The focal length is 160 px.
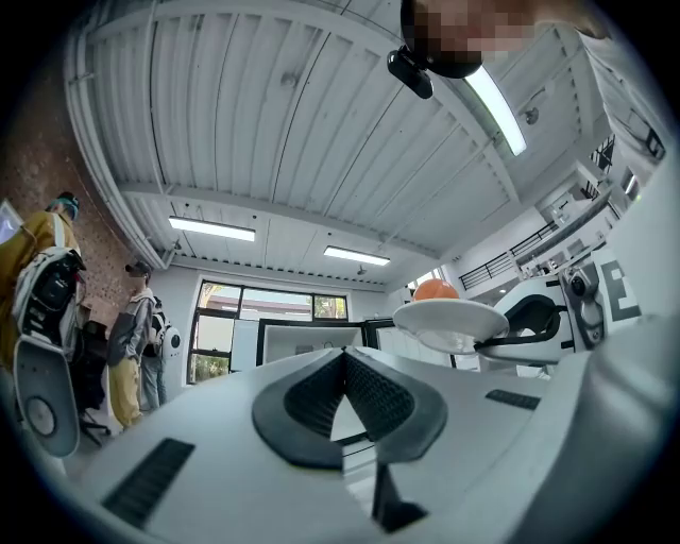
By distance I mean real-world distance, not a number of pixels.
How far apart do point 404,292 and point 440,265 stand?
194.4 centimetres

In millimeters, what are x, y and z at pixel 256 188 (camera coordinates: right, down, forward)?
(-1018, -997, 1668)

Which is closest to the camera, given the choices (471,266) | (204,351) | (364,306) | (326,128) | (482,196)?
(326,128)

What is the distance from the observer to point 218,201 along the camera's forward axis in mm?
1527

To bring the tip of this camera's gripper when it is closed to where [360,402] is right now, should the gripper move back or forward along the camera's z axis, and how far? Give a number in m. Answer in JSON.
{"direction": "back", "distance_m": 0.027}

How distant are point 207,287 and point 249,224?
2060 mm

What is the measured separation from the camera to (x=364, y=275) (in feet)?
13.473

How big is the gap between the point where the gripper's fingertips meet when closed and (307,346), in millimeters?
692

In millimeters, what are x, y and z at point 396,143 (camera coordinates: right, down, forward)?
(573, -1326, 1358)

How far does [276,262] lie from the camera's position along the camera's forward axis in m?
3.166

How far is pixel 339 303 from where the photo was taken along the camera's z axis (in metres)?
4.171

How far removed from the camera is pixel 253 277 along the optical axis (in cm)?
328.7

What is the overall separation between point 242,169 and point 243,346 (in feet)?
8.386

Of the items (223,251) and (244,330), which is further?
(223,251)

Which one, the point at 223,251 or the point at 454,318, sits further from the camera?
the point at 223,251

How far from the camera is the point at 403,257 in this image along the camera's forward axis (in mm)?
3372

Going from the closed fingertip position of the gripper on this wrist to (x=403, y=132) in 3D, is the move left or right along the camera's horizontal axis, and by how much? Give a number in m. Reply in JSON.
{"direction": "right", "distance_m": 0.605}

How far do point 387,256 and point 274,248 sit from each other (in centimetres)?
223.1

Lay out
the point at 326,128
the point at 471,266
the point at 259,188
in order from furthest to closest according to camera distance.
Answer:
the point at 471,266, the point at 259,188, the point at 326,128

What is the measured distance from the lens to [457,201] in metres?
2.029

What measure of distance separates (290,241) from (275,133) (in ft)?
5.503

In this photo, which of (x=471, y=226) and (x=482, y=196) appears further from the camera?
(x=471, y=226)

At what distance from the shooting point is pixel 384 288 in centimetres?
466.7

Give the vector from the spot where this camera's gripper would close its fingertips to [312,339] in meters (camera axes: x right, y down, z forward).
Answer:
(-0.142, 0.265, 0.602)

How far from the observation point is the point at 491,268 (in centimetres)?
562.0

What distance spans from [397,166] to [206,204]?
7.530ft

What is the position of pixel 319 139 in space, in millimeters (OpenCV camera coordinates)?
(-216, -1278, 1288)
